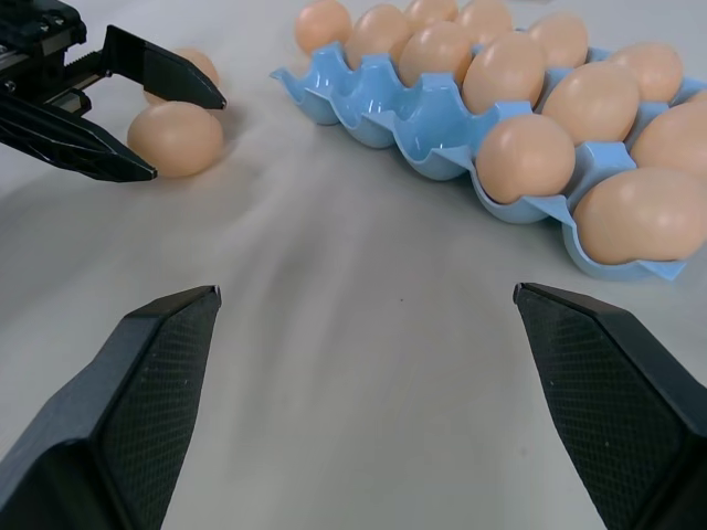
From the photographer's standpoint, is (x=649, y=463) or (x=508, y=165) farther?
(x=508, y=165)

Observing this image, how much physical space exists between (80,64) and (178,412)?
0.25m

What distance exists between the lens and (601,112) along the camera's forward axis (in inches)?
8.20

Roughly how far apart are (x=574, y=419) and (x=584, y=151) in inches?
6.43

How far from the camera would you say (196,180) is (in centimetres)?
25.9

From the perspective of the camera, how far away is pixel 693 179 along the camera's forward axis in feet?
0.56

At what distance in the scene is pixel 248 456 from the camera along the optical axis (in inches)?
5.82

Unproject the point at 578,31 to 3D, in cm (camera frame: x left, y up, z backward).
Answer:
(-13.9, 13.8, -25.4)

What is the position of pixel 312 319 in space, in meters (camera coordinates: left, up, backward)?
(0.014, -0.023, -0.184)

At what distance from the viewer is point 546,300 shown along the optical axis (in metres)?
0.09

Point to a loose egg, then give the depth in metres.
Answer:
(175, 137), 0.242 metres

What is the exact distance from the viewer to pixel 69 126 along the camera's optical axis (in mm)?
195

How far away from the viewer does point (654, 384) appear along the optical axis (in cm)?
6.1

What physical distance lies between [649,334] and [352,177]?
0.19 m

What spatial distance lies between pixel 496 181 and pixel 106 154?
0.18 meters

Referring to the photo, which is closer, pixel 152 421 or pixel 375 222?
pixel 152 421

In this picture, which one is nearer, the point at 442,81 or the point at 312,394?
the point at 312,394

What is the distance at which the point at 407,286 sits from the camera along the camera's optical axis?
0.19m
